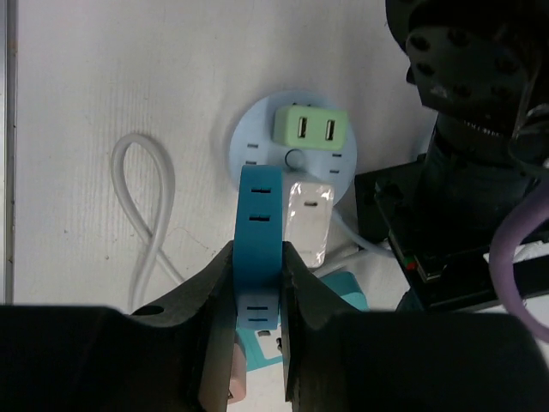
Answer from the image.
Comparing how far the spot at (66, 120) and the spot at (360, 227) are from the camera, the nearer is the spot at (66, 120).
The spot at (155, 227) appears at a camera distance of 27.8 cm.
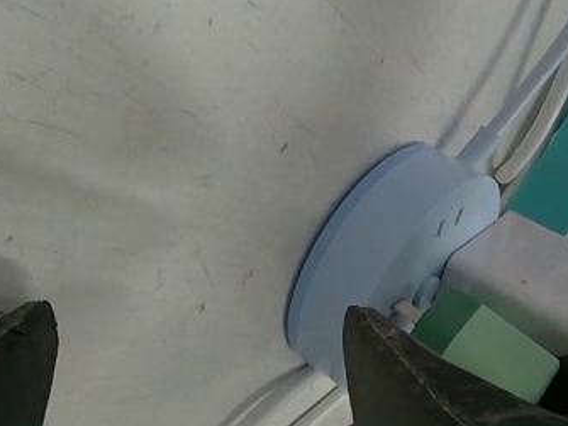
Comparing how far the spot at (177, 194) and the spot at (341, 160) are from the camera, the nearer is the spot at (177, 194).
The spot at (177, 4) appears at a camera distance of 14.3 cm.
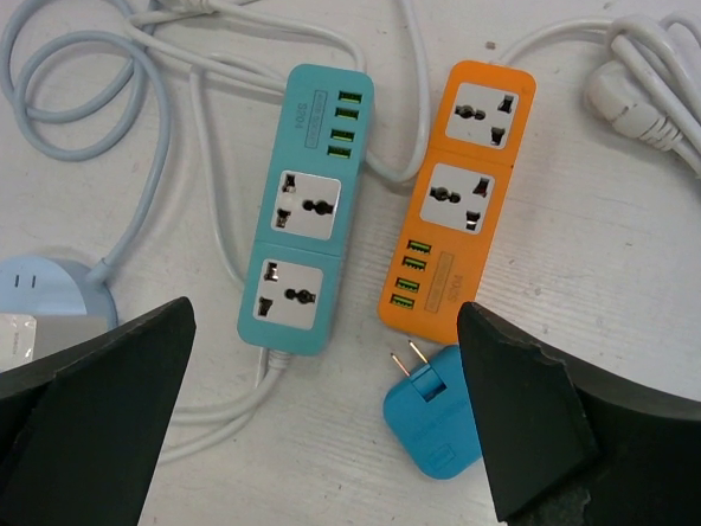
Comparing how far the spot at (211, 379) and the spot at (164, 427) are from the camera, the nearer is the spot at (164, 427).
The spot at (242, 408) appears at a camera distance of 28.0 cm.
